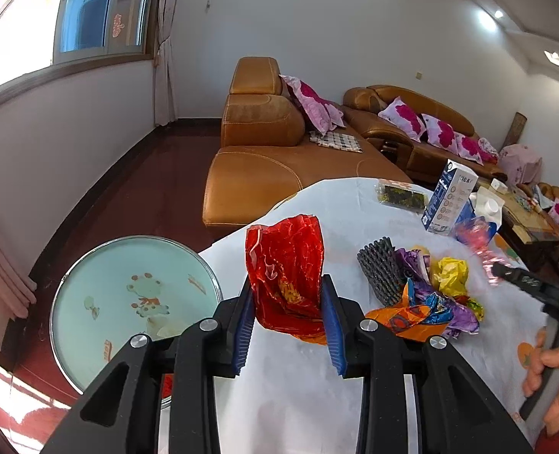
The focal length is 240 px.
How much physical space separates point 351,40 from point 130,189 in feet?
8.511

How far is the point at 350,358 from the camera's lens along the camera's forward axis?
0.213 ft

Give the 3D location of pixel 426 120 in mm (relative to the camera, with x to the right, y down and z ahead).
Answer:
(1633, -1187, 2060)

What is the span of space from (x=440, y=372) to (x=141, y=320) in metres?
0.425

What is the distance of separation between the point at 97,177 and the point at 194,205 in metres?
0.766

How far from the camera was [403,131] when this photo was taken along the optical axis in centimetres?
186.9

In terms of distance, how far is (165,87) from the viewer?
1.817 metres

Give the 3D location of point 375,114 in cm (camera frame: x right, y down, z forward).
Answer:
(93.5, -110.6, 199.1)

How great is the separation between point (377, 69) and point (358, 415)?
2.977 metres

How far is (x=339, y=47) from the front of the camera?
1942 millimetres

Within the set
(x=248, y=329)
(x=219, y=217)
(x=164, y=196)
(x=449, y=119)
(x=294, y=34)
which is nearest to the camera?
(x=248, y=329)

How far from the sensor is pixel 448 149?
77.57 inches

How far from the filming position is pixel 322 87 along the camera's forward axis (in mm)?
2256

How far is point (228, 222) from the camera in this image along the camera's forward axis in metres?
0.810

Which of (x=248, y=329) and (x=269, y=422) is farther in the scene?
(x=269, y=422)

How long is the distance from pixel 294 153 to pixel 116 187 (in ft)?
4.368

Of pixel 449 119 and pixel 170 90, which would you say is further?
pixel 449 119

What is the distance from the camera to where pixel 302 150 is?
114.3 cm

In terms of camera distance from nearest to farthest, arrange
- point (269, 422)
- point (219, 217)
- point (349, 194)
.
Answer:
point (269, 422)
point (349, 194)
point (219, 217)

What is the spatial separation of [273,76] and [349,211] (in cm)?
122.8

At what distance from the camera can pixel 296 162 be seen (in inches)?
39.97

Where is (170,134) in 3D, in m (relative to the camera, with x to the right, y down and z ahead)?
(-1.200, -1.002, 2.235)

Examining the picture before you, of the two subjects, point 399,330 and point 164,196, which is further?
point 164,196
